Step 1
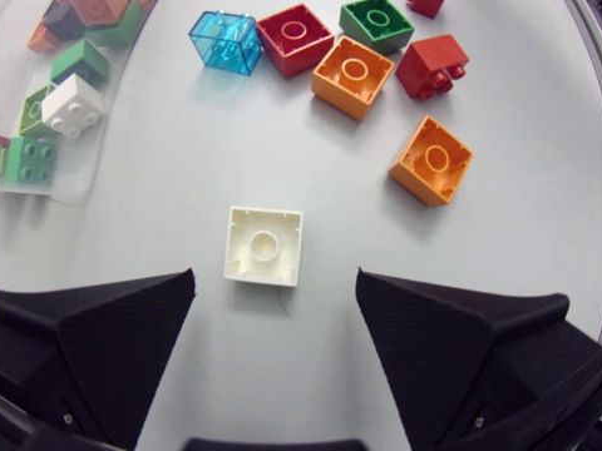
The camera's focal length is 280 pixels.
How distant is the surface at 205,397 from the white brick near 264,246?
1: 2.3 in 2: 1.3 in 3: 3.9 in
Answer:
3
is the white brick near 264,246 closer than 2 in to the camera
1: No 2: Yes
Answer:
1
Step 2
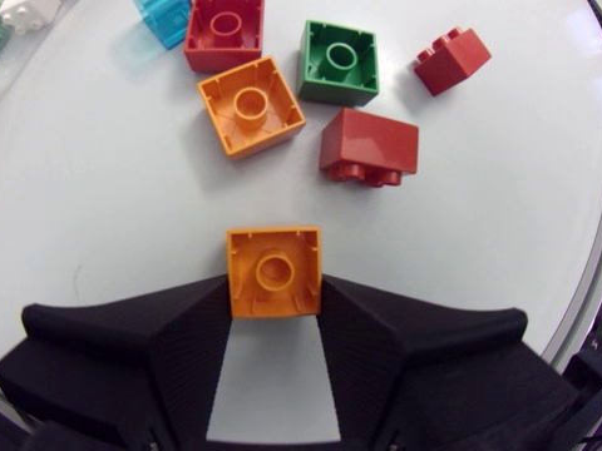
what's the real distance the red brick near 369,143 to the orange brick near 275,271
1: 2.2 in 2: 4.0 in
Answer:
1
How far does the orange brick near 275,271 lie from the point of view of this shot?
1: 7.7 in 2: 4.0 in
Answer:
2
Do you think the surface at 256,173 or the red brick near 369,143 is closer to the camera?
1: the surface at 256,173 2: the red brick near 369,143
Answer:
2
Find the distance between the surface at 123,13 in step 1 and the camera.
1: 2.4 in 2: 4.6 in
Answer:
2
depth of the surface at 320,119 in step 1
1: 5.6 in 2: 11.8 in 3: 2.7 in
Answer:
1
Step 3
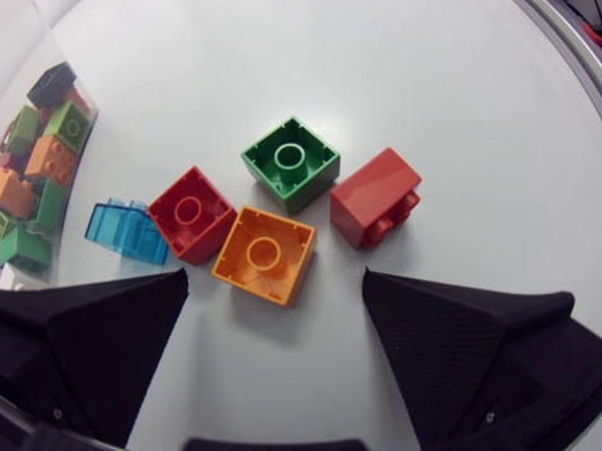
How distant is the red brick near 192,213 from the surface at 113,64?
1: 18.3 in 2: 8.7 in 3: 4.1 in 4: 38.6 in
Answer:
2
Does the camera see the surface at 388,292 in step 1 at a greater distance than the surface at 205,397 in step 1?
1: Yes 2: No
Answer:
2
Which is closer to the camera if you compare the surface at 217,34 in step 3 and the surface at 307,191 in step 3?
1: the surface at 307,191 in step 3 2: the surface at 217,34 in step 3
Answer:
1
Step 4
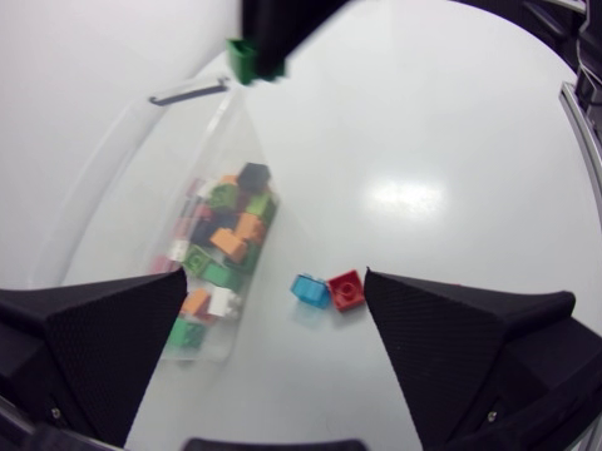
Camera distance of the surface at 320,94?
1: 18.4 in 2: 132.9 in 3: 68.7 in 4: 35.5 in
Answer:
1
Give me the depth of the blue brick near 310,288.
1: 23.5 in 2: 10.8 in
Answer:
2
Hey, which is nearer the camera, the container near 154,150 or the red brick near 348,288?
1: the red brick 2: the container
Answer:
1
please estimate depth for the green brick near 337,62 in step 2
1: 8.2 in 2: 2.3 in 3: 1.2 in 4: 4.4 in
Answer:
4
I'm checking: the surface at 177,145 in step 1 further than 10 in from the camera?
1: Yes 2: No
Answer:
2
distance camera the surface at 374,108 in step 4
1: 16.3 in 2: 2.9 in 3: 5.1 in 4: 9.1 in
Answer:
1
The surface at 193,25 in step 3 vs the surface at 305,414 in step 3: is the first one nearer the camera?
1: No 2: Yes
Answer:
1
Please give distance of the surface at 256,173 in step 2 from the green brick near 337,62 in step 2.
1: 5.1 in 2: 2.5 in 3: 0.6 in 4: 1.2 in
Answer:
2
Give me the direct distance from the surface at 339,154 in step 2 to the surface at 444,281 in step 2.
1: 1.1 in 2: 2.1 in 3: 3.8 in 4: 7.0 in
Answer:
3
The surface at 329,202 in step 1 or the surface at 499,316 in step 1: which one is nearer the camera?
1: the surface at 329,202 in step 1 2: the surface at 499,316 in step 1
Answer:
2
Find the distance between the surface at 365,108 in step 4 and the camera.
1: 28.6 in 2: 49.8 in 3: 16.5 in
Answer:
3
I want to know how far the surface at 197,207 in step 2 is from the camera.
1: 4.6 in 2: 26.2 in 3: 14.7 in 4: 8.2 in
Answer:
1
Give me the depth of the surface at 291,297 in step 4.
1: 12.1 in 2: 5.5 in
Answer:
1
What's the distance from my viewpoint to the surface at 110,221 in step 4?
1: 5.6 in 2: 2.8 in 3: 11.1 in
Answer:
3
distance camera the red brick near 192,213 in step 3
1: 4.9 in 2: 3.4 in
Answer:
1
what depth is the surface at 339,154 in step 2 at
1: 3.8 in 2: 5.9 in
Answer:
1
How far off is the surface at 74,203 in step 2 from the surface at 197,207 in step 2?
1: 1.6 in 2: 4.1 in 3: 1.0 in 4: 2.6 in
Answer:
4
